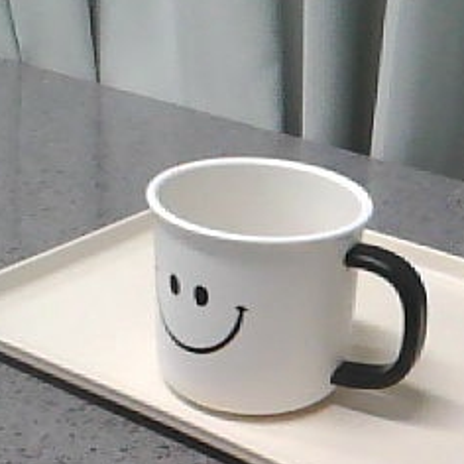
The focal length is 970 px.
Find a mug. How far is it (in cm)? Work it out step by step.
Position in the image: (260, 250)
Edge pixels: (158, 292), (417, 274)
Span in pixels = √((417 − 158)² + (292 − 274)²) = 260 px
Real span ≈ 10.6 cm
Distance from the camera = focal length × real span / span in pixels = 970 × 10.6 / 260 = 39.5 cm
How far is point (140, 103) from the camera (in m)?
0.819
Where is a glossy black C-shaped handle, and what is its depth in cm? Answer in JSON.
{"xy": [364, 256], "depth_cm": 38.7}
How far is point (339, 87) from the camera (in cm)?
75.4
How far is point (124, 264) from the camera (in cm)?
54.0
